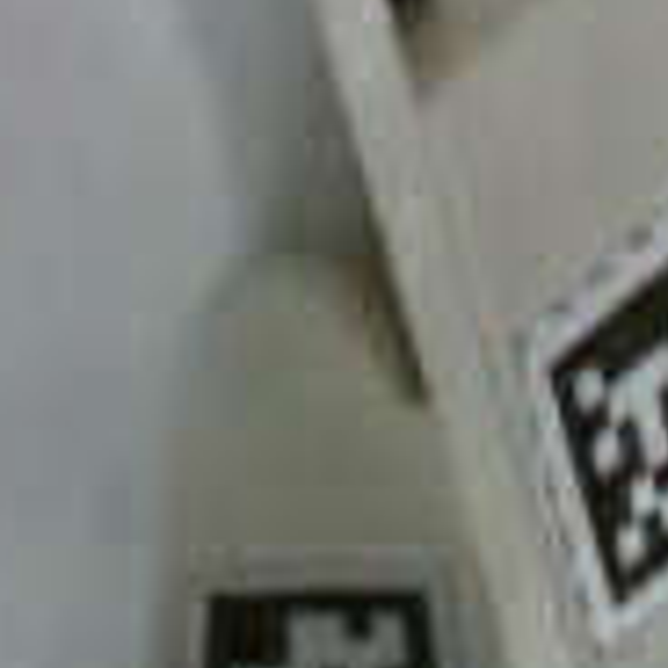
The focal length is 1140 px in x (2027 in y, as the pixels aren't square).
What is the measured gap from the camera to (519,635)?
13.4cm

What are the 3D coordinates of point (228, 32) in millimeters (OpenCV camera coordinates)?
(-13, -21, 142)

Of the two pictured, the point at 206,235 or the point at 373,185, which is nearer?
the point at 373,185

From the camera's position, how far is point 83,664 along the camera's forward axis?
15.6 cm

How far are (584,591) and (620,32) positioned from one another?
0.036 meters

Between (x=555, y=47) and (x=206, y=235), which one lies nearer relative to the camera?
(x=555, y=47)

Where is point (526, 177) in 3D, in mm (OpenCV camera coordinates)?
(20, -9, 124)

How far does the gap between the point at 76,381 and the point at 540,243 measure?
61 mm

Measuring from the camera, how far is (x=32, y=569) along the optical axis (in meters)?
0.153

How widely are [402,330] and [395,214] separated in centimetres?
2.1

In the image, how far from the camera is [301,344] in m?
0.134

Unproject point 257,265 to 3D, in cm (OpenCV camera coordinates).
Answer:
(-1.0, -0.5, 14.7)

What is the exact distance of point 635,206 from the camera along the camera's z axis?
126 millimetres

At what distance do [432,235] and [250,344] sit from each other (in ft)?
0.082

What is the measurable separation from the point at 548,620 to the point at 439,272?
0.091ft

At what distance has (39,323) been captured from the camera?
0.147 metres

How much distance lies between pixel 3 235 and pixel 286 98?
37 mm

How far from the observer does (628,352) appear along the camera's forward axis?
0.129 m

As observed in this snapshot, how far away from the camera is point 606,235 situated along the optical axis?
12.6cm

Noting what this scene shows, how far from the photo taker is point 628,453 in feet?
0.430
